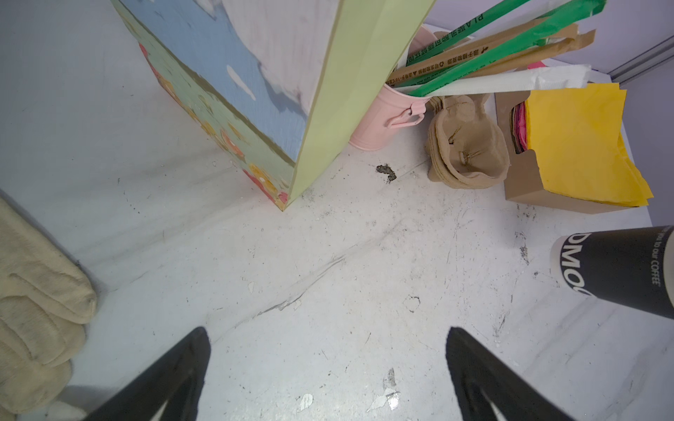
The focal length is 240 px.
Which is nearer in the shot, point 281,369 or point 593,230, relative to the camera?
point 281,369

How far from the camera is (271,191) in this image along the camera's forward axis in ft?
0.843

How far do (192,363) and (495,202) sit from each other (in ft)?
1.432

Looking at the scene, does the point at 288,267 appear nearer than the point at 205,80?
No

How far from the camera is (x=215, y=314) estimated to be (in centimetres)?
25.3

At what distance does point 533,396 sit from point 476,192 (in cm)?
36.8

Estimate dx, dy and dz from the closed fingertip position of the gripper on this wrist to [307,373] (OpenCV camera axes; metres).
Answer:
(-0.025, 0.121, 0.169)

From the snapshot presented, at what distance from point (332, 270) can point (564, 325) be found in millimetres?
379

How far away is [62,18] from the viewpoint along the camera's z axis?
276mm

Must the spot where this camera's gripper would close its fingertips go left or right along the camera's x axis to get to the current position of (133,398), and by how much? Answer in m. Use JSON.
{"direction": "left", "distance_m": 0.051}

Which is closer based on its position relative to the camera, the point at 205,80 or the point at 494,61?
the point at 205,80

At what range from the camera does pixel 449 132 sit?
1.125 feet

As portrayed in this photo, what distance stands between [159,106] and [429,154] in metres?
0.366

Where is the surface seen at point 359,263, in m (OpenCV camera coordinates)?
(0.037, 0.067, 0.303)

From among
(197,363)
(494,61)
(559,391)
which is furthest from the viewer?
(559,391)

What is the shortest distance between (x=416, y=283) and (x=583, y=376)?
0.984 feet

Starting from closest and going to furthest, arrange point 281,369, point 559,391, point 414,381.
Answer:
1. point 281,369
2. point 414,381
3. point 559,391

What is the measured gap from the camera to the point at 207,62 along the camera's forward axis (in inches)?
5.39

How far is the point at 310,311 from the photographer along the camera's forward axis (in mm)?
277

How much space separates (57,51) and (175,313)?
307mm

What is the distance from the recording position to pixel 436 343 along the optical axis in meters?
0.307

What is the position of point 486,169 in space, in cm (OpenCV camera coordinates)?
(21.9, -5.0, 33.3)

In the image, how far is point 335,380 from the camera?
0.880 feet

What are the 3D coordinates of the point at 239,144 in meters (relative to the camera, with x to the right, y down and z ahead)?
(-0.082, -0.053, 0.213)

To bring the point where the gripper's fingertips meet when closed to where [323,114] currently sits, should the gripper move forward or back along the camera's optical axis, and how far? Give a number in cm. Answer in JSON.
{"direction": "forward", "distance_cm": 2.5}

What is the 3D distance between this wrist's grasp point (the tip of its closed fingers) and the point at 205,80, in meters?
0.167

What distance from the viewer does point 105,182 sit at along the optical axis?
0.252 m
